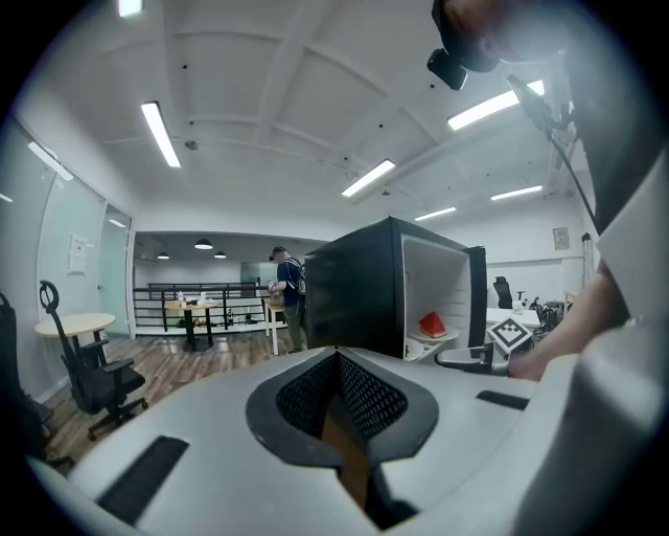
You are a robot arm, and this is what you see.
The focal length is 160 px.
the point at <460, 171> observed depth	2.62 m
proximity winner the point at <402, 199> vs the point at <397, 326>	the point at <397, 326>
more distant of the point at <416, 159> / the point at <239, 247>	the point at <239, 247>
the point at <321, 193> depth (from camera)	3.83 m
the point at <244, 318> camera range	3.46 m
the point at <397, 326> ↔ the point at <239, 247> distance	4.67 m
